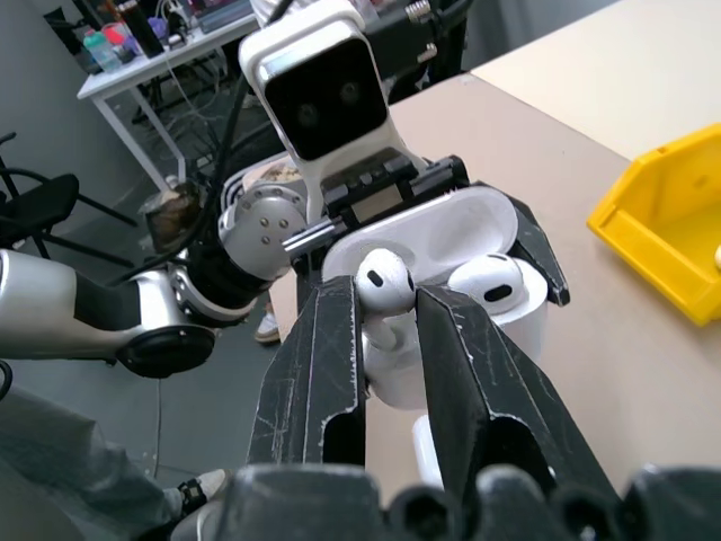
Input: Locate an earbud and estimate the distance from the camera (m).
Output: (382,278), 0.102 meters
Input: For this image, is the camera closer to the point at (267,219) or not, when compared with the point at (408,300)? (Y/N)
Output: N
